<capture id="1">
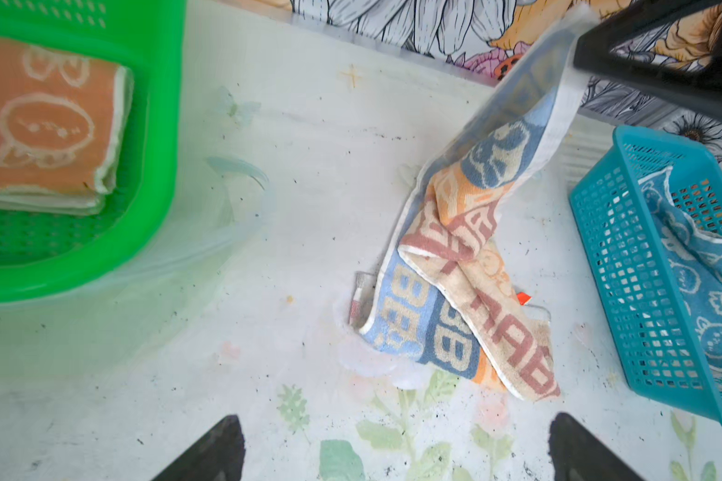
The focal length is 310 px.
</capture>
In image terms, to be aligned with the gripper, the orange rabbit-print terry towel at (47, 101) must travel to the right.
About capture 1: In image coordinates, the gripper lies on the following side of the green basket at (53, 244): right.
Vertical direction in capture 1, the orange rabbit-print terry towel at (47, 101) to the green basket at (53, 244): down.
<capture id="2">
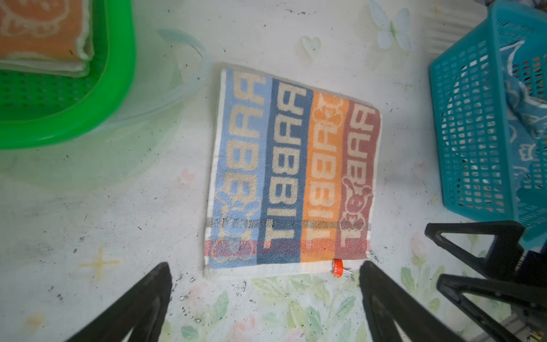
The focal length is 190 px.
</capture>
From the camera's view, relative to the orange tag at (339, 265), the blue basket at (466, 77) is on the right.
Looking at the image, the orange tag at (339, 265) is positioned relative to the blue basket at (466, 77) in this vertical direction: down.
